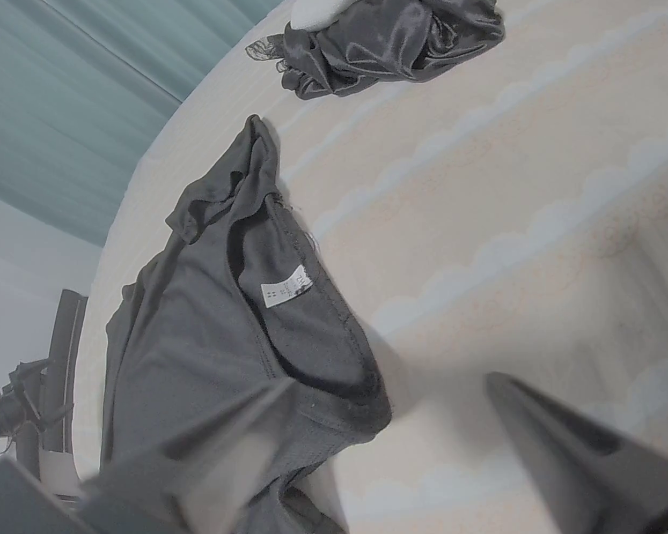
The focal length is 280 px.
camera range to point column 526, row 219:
9.9cm
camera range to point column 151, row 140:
150.3cm
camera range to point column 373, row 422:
11.6cm
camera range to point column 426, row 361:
11.1cm
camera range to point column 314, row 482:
12.6cm
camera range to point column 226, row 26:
105.0cm
